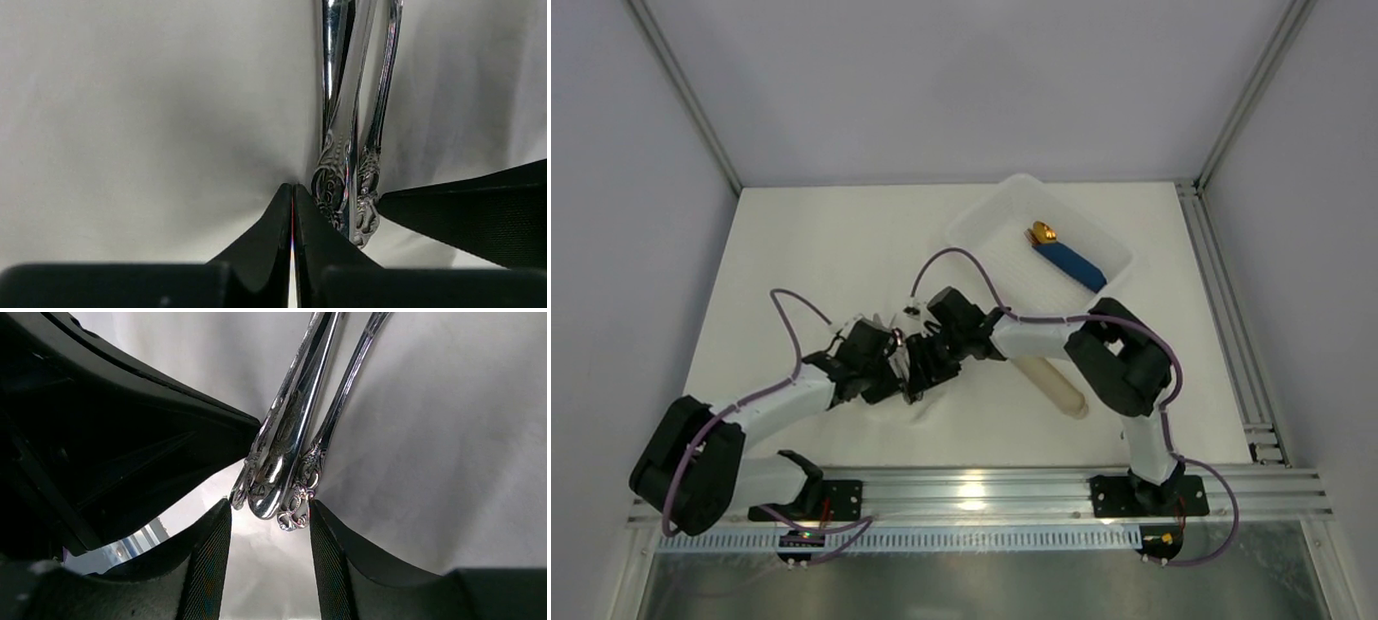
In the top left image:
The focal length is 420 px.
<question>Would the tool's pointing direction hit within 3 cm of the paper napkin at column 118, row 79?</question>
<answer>no</answer>
